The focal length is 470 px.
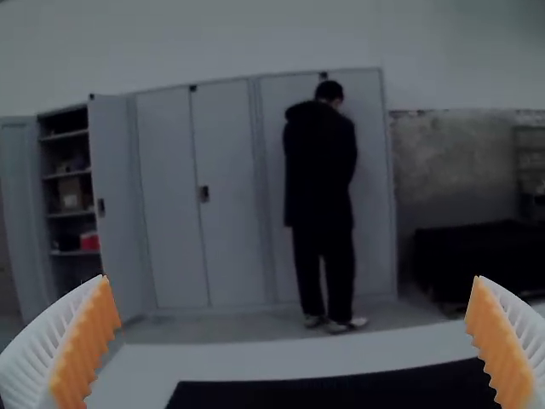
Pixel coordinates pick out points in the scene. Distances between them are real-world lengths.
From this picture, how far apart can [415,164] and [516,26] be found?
185.7 centimetres

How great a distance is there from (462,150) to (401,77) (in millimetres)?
883

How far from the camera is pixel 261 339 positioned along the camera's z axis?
10.266 ft

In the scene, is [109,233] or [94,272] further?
[94,272]

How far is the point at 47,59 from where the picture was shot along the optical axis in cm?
371.6

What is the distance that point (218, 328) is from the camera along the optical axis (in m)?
3.426

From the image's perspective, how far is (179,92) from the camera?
11.741ft

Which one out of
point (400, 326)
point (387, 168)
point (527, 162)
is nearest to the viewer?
point (400, 326)

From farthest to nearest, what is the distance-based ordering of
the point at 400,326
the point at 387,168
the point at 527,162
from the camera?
the point at 527,162
the point at 387,168
the point at 400,326

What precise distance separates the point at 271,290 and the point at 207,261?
0.570m

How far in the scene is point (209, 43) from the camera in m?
3.732

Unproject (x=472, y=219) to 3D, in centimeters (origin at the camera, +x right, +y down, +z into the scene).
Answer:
(165.0, 6.1, 416.8)

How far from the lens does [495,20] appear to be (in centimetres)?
387.5

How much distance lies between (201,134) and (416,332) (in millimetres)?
2868

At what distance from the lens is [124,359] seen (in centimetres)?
103.3

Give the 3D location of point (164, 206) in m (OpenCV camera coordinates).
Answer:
(-1.075, -0.051, 3.686)

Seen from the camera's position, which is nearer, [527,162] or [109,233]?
[109,233]

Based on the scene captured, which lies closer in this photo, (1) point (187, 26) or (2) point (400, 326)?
(2) point (400, 326)

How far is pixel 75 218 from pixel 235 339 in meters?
2.026

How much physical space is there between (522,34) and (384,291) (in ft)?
9.526

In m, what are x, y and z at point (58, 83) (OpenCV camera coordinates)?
(-2.270, -1.224, 3.751)

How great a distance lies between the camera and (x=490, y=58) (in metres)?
3.932

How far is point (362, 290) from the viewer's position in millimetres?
3719
